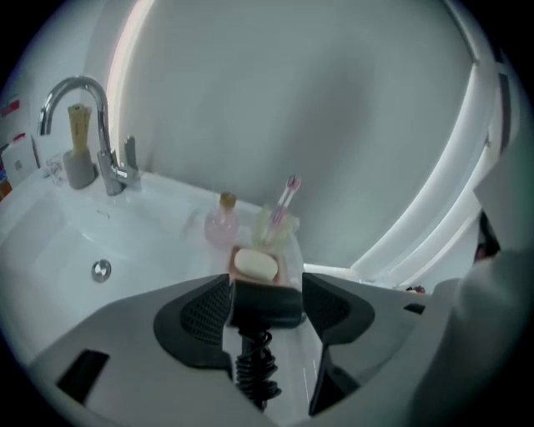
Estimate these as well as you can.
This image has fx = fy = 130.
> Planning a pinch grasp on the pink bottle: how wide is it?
0.069 m.
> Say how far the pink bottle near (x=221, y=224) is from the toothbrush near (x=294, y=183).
0.186 m.
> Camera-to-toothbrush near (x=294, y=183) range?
0.285 m.
